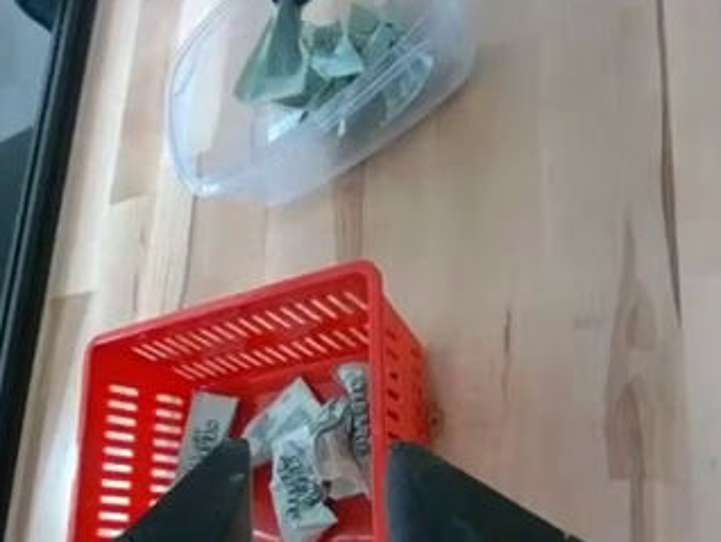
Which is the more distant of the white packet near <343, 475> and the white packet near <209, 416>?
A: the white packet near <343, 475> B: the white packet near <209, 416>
B: the white packet near <209, 416>
